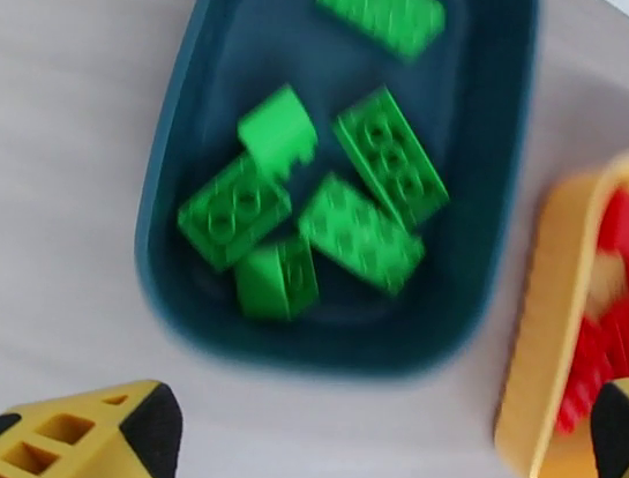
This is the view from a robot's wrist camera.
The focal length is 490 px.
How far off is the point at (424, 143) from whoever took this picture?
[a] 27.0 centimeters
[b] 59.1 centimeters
a
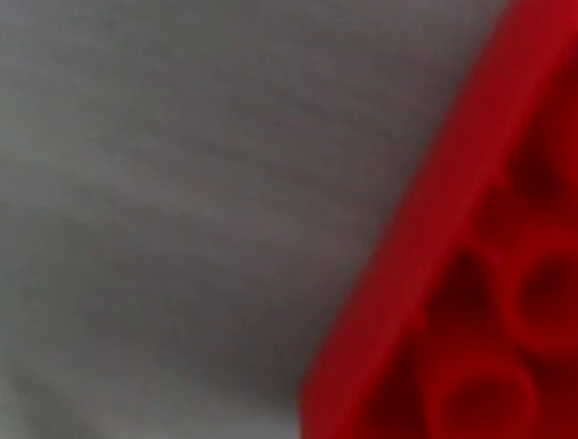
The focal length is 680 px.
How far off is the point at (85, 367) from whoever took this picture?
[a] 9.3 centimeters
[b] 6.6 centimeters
a
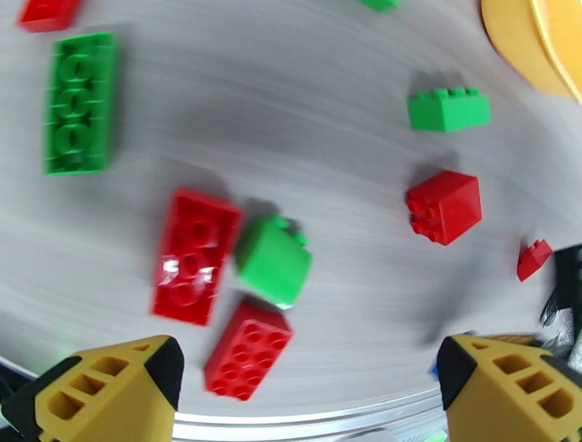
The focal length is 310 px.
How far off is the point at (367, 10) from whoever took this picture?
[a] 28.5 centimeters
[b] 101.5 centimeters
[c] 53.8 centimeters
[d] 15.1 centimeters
d
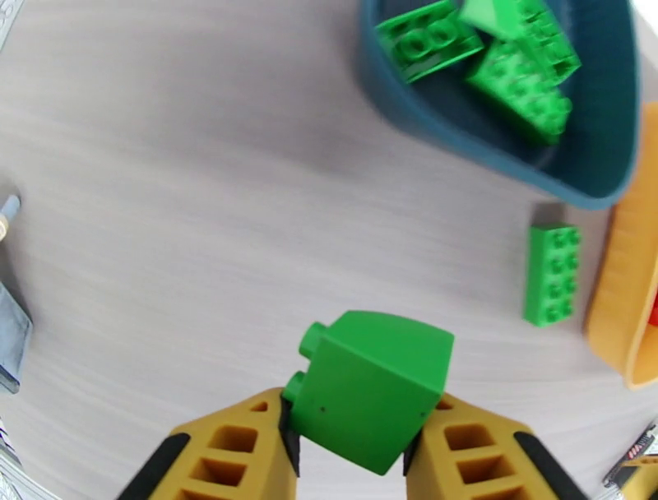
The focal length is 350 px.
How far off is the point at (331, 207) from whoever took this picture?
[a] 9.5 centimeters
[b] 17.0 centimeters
b
